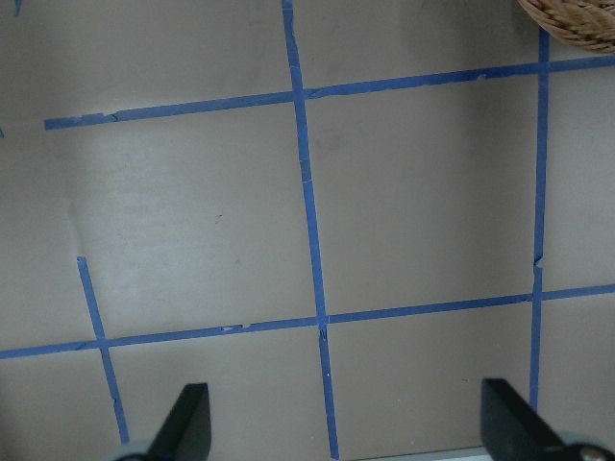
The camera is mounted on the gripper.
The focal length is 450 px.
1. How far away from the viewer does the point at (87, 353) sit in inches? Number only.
19.6
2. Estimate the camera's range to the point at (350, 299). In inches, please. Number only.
19.1
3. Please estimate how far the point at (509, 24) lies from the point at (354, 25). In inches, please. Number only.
5.7
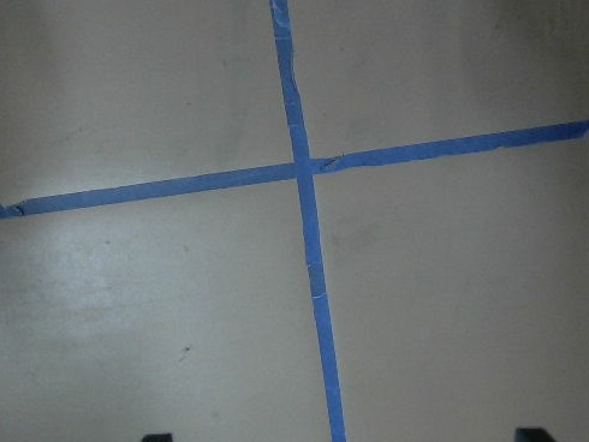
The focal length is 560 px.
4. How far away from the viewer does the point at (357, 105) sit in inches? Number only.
13.2
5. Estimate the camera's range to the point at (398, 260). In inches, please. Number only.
14.1
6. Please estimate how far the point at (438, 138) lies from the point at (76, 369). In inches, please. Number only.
11.0
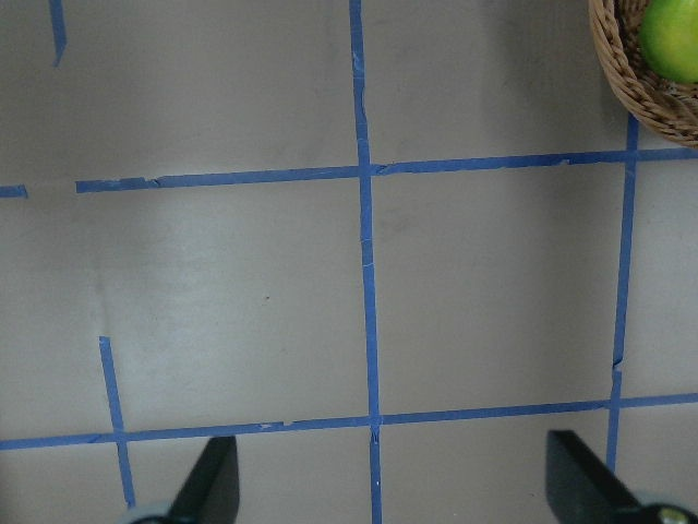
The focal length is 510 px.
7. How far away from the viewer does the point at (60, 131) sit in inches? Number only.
16.7
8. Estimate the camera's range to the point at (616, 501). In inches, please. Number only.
4.3
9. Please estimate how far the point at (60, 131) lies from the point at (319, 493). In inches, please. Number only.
16.1
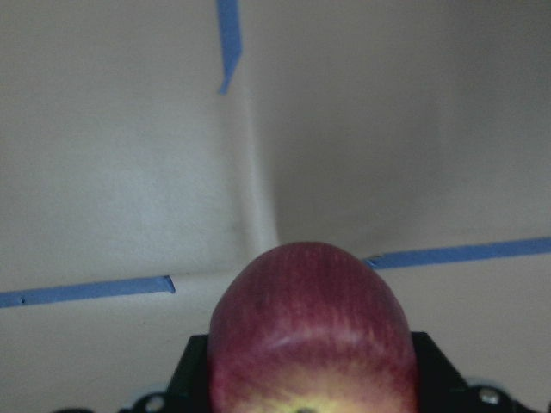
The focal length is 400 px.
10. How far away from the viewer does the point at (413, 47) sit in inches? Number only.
7.4
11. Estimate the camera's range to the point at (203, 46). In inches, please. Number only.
7.4
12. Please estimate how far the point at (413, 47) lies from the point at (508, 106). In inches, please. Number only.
2.2
